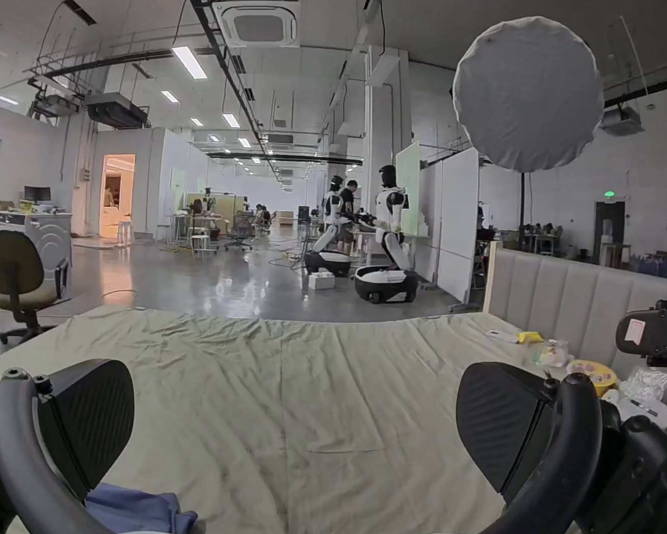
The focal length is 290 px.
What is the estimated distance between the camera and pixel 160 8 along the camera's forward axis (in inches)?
133.02

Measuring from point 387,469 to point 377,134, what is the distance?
6596 mm

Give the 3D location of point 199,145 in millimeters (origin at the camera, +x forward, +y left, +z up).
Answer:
(6938, 3727, 3347)

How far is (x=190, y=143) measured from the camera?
682.5 cm

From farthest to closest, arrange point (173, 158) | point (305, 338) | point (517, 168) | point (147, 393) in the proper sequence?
point (173, 158), point (517, 168), point (305, 338), point (147, 393)

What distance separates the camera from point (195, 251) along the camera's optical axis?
558.5 cm

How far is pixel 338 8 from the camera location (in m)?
4.18

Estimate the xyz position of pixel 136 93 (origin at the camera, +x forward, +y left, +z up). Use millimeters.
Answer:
(5401, 5132, 4434)

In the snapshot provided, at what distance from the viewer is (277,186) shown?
745.0 cm

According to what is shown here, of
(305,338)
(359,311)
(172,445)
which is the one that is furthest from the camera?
(359,311)

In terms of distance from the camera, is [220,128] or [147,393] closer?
[147,393]

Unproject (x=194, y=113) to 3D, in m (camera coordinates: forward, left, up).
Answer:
(6.614, 3.863, 4.246)

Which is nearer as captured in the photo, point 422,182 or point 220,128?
point 422,182

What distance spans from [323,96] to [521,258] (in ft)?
26.70

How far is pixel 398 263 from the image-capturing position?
3.35 metres

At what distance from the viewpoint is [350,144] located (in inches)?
301.97

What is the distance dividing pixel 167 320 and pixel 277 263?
4243 mm

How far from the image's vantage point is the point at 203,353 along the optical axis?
875mm

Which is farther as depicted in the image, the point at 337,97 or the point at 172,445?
the point at 337,97

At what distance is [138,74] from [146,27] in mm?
1526

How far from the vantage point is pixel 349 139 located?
25.028ft

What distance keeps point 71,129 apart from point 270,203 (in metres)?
5.86

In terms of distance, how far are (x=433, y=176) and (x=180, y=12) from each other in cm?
587.4
